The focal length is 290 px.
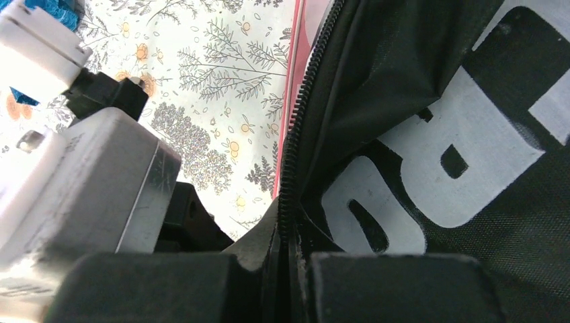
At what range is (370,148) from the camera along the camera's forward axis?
0.241 metres

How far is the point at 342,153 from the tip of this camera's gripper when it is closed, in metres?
0.101

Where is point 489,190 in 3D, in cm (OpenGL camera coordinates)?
(14.8, -1.9, -21.1)

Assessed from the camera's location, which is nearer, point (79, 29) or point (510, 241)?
point (510, 241)

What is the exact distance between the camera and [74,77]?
0.078m

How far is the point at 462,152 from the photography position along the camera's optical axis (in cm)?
21.5

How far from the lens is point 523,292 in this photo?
0.209 m

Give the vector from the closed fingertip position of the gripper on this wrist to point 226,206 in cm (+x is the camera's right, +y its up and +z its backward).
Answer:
(-6.8, -2.8, -17.6)

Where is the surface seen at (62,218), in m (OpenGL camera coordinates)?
(-0.044, -0.010, -0.056)

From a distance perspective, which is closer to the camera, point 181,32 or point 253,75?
point 253,75

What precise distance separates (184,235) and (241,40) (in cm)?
21.8

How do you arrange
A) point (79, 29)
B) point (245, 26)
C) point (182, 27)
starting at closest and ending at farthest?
point (245, 26), point (182, 27), point (79, 29)

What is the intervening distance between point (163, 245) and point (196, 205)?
25mm

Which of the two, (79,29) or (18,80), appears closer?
(18,80)

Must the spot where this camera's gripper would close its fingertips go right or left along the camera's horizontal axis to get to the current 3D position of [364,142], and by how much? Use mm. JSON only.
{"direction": "right", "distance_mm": 63}

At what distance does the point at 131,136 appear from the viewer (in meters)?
0.074

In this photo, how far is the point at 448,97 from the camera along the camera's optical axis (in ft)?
0.697

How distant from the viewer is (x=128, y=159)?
0.071 m

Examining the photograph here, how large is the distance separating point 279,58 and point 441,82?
0.456 ft

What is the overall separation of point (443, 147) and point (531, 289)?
117 millimetres

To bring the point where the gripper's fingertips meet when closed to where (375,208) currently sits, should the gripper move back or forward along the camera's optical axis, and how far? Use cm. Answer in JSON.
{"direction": "forward", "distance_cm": 9.6}

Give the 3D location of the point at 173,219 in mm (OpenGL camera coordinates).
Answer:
(-48, -23, -121)

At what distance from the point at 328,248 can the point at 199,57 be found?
283 mm

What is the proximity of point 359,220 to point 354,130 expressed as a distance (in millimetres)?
79

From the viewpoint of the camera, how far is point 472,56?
201 mm

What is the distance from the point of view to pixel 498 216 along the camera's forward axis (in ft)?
0.691

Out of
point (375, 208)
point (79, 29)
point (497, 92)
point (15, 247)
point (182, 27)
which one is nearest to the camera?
point (15, 247)
